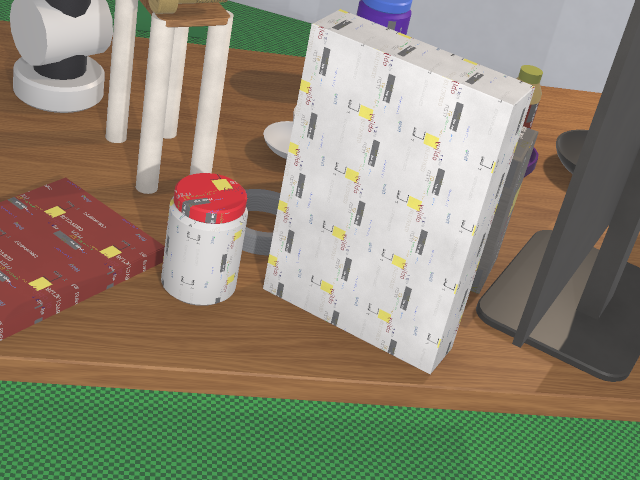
<question>Compute the depth of the box located at (391,185) in camera coordinates. Report lengths in millimetres.</question>
<answer>About 981 mm</answer>
<question>Which object, the jar located at (204,239) or pixel (130,67), has more distance to the camera?</question>
<answer>Pixel (130,67)</answer>
<question>Which has the larger distance to the camera, pixel (63,312) or pixel (30,1)?</question>
<answer>Pixel (30,1)</answer>
